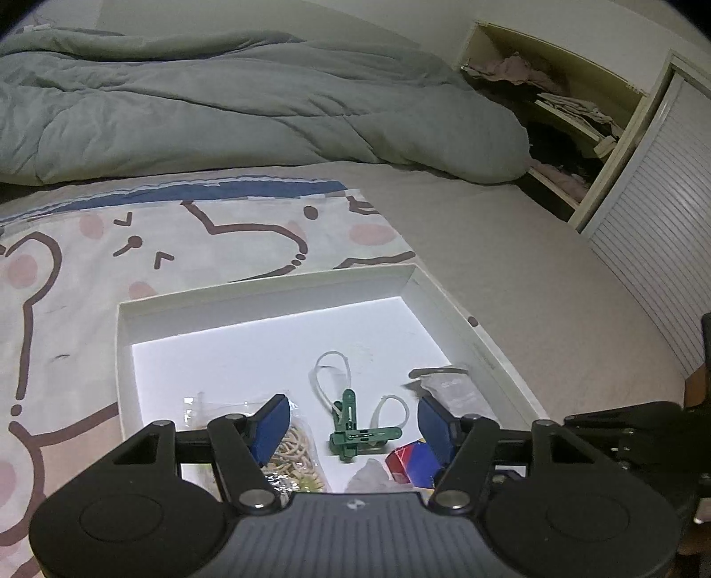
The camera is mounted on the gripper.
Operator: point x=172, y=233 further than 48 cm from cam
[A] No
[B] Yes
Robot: A
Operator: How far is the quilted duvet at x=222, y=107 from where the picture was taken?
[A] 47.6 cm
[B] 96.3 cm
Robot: A
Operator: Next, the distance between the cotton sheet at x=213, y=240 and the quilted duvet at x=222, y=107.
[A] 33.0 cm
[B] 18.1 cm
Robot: A
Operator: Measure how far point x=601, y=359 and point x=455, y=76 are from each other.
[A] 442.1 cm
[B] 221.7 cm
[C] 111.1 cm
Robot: C
